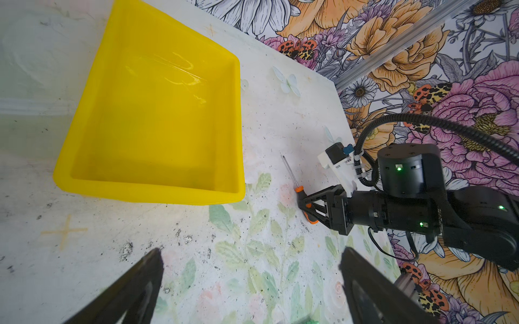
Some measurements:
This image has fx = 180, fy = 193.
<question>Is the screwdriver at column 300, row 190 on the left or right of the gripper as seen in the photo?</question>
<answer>right</answer>
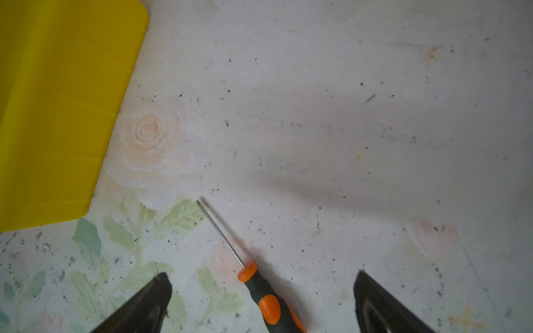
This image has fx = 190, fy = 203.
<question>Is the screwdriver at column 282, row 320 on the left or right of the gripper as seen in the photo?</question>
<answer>right</answer>
